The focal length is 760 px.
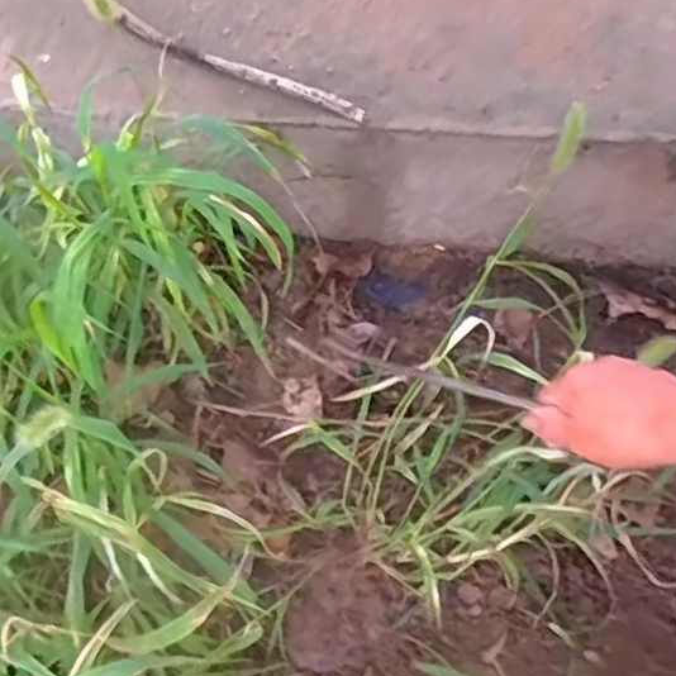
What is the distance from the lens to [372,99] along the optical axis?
0.667 metres

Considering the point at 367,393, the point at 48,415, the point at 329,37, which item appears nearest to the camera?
the point at 48,415

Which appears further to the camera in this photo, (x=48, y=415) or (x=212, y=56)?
(x=212, y=56)

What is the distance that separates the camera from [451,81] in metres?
0.684

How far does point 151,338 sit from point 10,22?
376 mm

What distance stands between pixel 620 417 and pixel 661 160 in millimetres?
273

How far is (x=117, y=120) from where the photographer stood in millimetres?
673

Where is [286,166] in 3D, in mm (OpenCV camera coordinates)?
(-47, -156, 689)

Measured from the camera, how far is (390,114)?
65.4cm

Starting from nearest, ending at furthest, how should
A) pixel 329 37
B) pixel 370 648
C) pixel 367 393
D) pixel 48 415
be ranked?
pixel 48 415, pixel 370 648, pixel 367 393, pixel 329 37

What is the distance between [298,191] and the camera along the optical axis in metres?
0.717

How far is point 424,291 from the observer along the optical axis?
70.8cm

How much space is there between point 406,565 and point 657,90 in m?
0.450

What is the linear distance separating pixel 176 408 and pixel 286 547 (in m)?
0.157

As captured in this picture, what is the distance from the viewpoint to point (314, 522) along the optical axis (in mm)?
593

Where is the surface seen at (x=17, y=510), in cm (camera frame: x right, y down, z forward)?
(-21.0, 11.3, 49.1)

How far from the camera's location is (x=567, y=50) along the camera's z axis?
709 millimetres

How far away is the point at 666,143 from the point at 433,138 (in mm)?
186

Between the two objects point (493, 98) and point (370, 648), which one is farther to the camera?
point (493, 98)

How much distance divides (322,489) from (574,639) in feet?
0.729

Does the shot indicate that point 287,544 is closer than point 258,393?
Yes

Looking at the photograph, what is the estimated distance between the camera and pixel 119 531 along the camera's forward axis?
427 millimetres

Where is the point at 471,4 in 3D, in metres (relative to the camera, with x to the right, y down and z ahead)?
(0.134, -0.334, 0.760)
